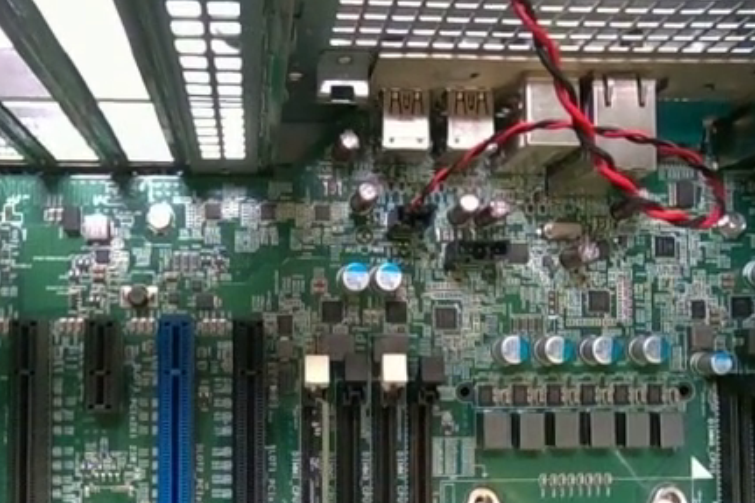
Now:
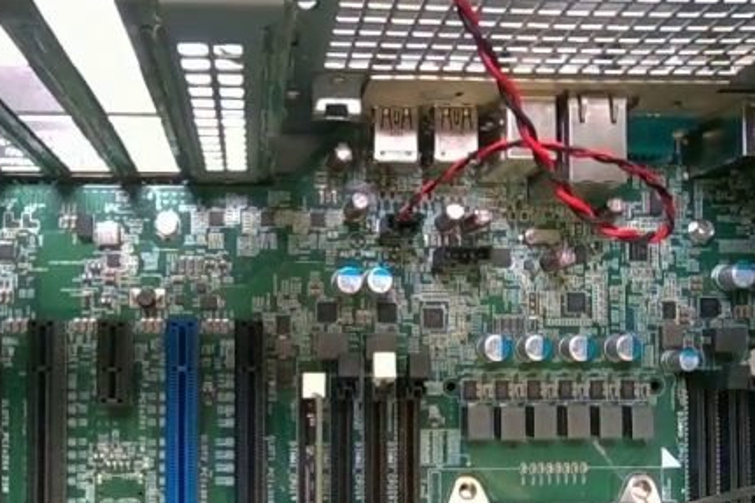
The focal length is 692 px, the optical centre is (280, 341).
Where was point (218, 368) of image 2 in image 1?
[214, 372]
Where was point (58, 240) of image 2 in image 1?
[43, 235]
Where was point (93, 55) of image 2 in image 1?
[72, 17]
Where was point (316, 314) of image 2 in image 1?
[320, 314]
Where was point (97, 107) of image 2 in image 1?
[83, 88]
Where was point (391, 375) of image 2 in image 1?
[401, 379]
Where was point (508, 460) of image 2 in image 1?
[527, 470]
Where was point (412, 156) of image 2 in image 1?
[423, 144]
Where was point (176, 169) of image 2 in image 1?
[169, 158]
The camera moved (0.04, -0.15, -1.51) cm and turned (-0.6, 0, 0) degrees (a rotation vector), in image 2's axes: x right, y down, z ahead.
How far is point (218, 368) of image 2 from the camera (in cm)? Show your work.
In image 1: (214, 372)
Lens distortion: small
Corrected for the turn = (214, 372) rotated by (0.6, 0, 0) degrees = (214, 365)
Parallax in x = 214 - 218 = -4 px, too small to triangulate
Depth ≈ 21.6 cm
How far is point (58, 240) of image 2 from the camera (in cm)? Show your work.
In image 1: (43, 235)
Lens distortion: small
Corrected for the turn = (43, 235) rotated by (0.6, 0, 0) degrees = (43, 228)
Parallax in x = 43 - 58 = -15 px
Pixels from centre = 43 - 280 = -237 px
Depth = (focal length * move right - pixels from centre * move ahead) / parallax = (692 * 0.04 - (-237) * (-1.51)) / (-15) = (27.68 - 357.87) / (-15) = -330.19 / (-15) = 22.0 cm
